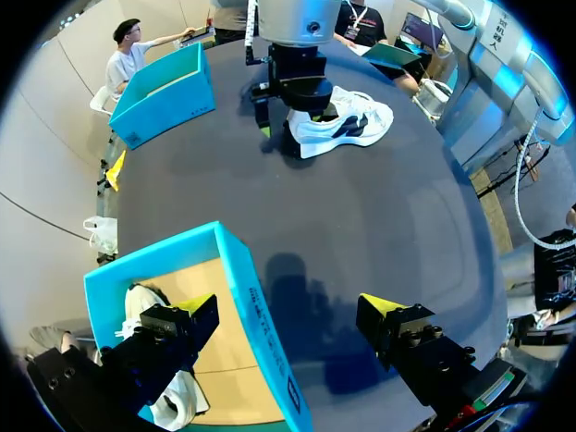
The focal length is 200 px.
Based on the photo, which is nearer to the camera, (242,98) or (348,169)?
(348,169)

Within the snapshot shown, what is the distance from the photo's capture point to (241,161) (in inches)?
16.04

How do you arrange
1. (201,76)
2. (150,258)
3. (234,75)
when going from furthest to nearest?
(234,75)
(201,76)
(150,258)

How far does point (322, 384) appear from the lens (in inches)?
9.92

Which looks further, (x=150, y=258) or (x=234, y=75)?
(x=234, y=75)

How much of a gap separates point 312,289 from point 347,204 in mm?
171

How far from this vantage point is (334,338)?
0.936 ft

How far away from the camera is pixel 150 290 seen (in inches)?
10.72

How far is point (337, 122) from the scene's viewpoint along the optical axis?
0.34 metres

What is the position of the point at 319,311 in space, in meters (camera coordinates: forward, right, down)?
(0.303, 0.054, 0.162)

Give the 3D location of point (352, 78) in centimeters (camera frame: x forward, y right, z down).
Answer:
(53.2, 22.4, -48.3)

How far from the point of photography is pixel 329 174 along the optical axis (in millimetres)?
392

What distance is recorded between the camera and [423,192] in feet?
1.24

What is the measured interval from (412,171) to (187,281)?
0.55m

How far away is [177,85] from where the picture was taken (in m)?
0.35

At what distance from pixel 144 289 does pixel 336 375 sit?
38.0 cm

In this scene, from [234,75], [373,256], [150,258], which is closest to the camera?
[150,258]

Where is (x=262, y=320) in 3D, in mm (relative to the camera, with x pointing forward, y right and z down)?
(232, -35, 138)

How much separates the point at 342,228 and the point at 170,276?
0.34 m

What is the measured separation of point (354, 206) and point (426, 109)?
1789 mm

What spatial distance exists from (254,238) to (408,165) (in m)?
0.39

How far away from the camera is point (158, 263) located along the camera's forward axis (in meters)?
0.25
